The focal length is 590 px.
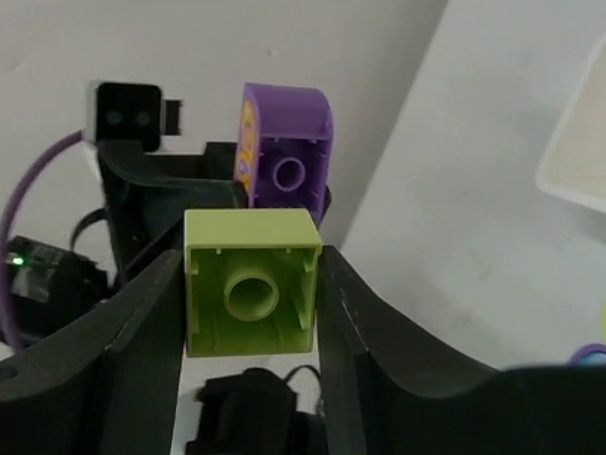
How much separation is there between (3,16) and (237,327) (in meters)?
0.645

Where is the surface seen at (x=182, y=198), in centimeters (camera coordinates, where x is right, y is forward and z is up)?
(-5.2, 24.7, 1.3)

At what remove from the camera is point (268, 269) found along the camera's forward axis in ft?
0.445

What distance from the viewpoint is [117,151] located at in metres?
0.295

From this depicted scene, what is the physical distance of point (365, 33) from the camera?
735 millimetres

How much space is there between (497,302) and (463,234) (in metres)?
0.083

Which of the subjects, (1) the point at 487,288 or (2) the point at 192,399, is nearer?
(1) the point at 487,288

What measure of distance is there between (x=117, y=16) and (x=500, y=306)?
1.719 feet

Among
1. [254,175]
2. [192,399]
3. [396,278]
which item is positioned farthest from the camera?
[396,278]

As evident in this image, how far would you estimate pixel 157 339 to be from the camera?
0.343 ft

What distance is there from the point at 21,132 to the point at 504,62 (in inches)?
21.24

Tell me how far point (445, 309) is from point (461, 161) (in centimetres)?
14.1

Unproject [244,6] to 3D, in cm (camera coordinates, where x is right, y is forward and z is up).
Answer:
(-7.1, 69.2, 27.0)

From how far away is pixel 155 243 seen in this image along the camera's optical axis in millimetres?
262

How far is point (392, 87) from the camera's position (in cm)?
76.4

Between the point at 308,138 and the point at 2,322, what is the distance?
0.221 m

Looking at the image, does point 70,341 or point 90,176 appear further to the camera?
point 90,176

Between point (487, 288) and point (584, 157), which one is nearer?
point (584, 157)

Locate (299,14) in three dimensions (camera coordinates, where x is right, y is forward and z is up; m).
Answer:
(-0.005, 0.709, 0.266)

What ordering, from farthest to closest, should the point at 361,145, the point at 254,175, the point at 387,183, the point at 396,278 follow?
1. the point at 361,145
2. the point at 387,183
3. the point at 396,278
4. the point at 254,175

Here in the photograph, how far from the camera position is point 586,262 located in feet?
1.220

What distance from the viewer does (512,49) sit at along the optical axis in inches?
20.65

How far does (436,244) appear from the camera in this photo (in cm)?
53.8
